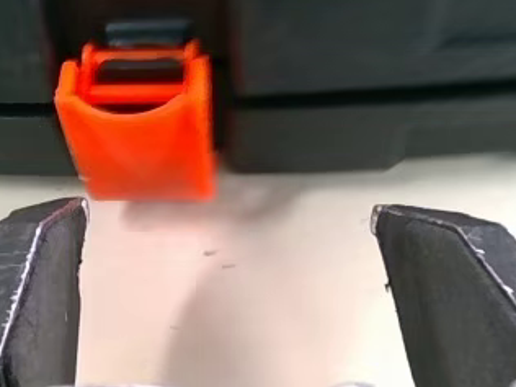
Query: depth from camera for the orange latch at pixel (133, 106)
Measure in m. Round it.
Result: 0.12 m
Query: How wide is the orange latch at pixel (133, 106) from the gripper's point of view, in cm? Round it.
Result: 3 cm
